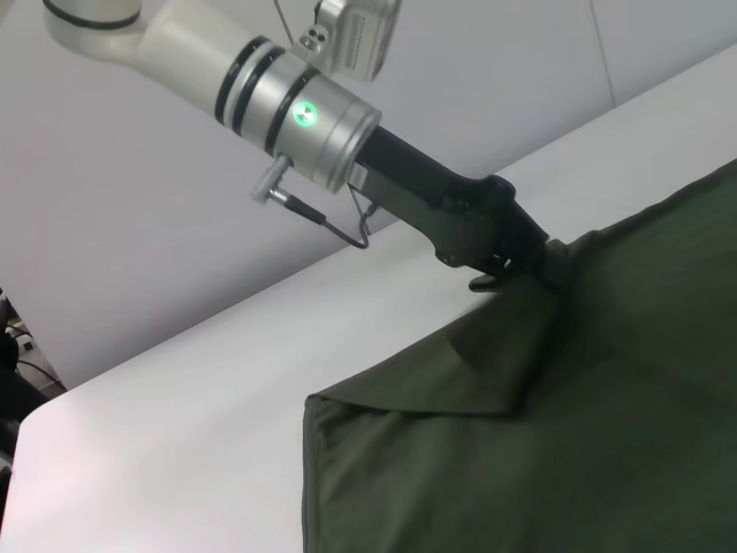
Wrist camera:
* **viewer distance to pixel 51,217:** 75.9 centimeters
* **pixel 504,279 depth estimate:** 53.8 centimeters
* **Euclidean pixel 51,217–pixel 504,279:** 50.5 centimeters
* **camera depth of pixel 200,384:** 66.3 centimeters
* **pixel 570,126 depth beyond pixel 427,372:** 44.8 centimeters
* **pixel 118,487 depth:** 54.9 centimeters
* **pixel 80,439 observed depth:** 65.1 centimeters
